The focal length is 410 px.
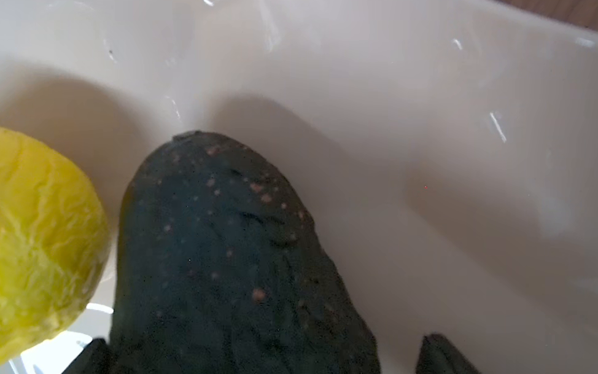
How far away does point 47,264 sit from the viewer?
101 millimetres

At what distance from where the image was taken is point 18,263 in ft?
0.32

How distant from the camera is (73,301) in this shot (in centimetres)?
10.9

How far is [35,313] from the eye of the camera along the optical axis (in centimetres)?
10.2

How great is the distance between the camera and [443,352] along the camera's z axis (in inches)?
3.74

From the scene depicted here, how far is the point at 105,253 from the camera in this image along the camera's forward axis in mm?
116

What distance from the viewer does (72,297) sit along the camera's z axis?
0.355ft
